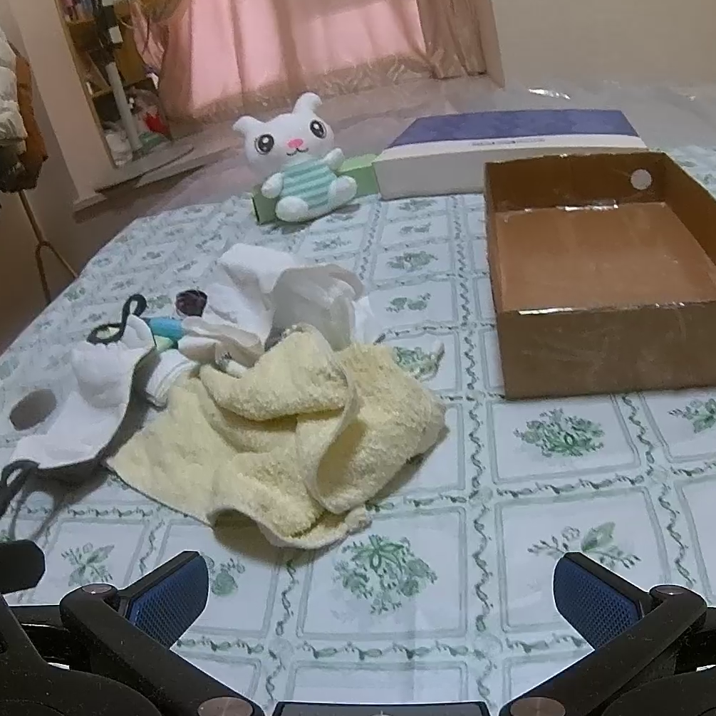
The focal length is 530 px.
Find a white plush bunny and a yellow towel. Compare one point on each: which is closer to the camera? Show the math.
White plush bunny: at (293, 150), depth ≈ 61.6 cm
Yellow towel: at (293, 442), depth ≈ 29.4 cm
Depths: 29.4 < 61.6
Closer: yellow towel
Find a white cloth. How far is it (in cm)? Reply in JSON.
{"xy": [257, 288], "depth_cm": 38.3}
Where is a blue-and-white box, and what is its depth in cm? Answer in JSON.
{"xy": [443, 153], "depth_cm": 60.7}
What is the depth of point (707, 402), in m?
0.293
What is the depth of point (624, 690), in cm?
6.6
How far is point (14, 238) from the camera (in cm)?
131.9
